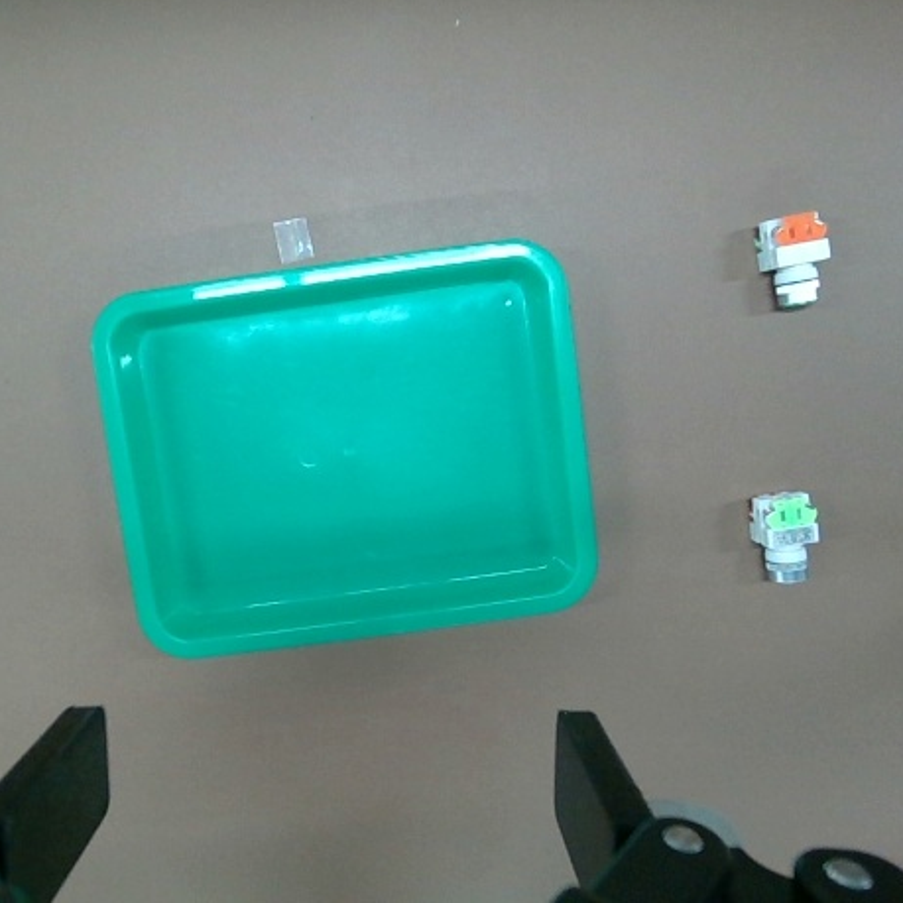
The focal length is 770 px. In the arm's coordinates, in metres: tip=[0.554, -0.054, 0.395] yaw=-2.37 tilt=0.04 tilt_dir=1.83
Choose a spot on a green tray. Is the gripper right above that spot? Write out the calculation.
Green tray: pixel (347, 441)
Where the gripper would land: (378, 458)
Offset right in the picture ≈ -0.023 m
Offset up in the picture ≈ 0.012 m
Picture right, in the arm's axes = (cos(yaw), sin(yaw)) = (cos(-2.37), sin(-2.37)) = (-0.717, -0.697)
Picture up, in the arm's axes = (-sin(yaw), cos(yaw)) = (0.697, -0.717)
Move = offset right × picture right + offset up × picture up = -0.023 × (-0.717, -0.697) + 0.012 × (0.697, -0.717) = (0.025, 0.007) m
Target = tip + move = (0.554, -0.054) + (0.025, 0.007) = (0.579, -0.047) m
Distance to move = √(0.025² + 0.007²) = 0.026 m
Lined up (within 0.02 m)? 0.026 ≥ 0.02, so no
